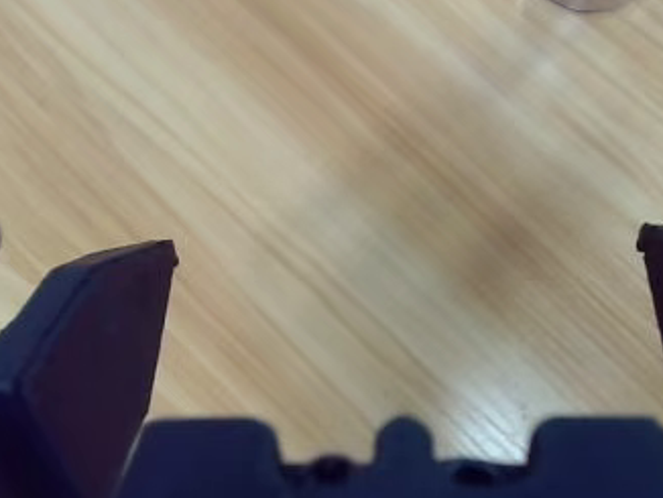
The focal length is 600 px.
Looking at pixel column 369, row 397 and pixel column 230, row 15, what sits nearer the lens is pixel column 369, row 397.
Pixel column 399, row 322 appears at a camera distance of 29 cm.
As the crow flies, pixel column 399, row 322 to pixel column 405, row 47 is 14 cm.
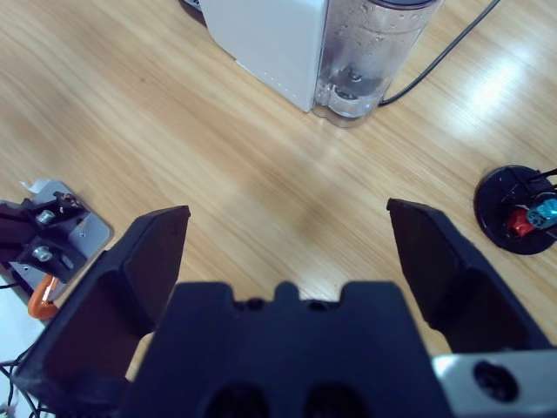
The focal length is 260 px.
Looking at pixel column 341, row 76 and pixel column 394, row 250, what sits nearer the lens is pixel column 341, row 76.
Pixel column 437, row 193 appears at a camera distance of 32 cm.
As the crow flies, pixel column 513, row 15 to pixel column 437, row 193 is 32 cm.
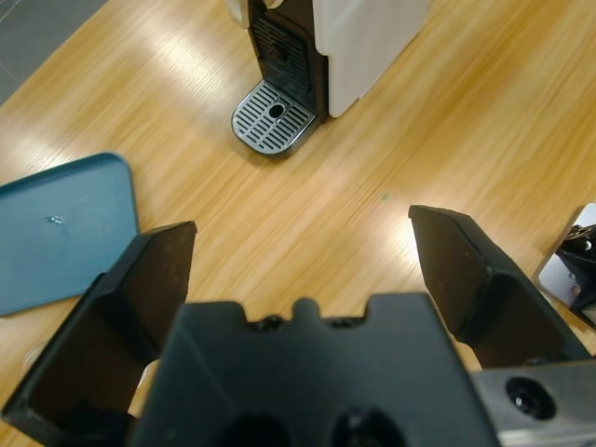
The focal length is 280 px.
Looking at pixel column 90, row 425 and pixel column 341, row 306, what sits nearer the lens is pixel column 90, row 425.
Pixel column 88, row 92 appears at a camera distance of 38 cm.
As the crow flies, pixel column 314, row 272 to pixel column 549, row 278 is 24 cm.
